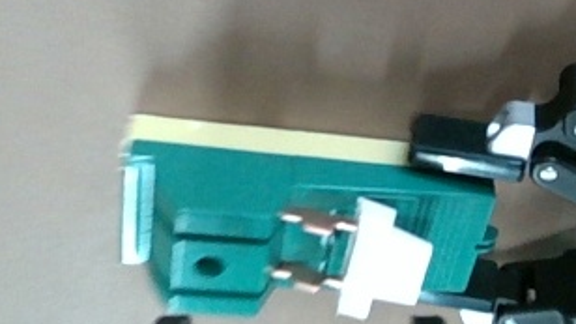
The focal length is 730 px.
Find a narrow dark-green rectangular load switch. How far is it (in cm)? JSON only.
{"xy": [236, 212], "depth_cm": 20.5}
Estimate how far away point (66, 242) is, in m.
0.257
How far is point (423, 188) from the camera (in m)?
0.226
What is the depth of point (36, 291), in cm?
26.7
